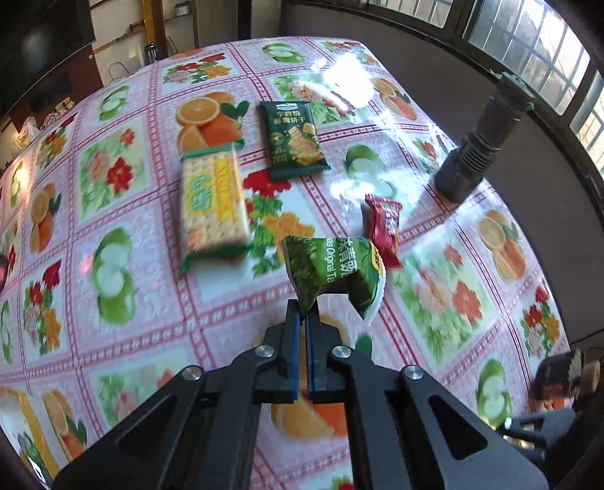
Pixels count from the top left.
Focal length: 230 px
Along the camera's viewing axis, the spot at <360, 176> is 204 mm out.
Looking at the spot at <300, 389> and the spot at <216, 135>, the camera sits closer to the spot at <300, 389>.
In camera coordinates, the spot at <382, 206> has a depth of 176 mm.
